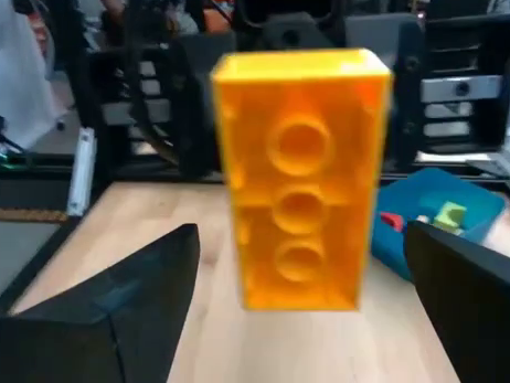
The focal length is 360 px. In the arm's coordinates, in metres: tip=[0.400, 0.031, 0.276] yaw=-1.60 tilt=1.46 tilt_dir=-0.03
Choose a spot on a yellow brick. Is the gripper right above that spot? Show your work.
Yellow brick: pixel (298, 178)
Where the gripper would land: below the image
Offset right in the image ≈ -0.003 m
Offset up in the image ≈ -0.023 m, ignoring height (the point only appears above the landing spot because of the viewpoint)
Image right, in the arm's axes = (cos(yaw), sin(yaw)) = (cos(-1.60), sin(-1.60)) = (-0.029, -1.000)
Image up, in the arm's axes = (-sin(yaw), cos(yaw)) = (1.000, -0.029)
Move = offset right × image right + offset up × image up = -0.003 × (-0.029, -1.000) + (-0.023) × (1.000, -0.029) = (-0.023, 0.004) m
New position = tip + move = (0.400, 0.031) + (-0.023, 0.004) = (0.377, 0.035) m
Distance to move = √((-0.023)² + 0.004²) = 0.023 m
Lined up (within 0.02 m)? 0.023 ≥ 0.02, so no
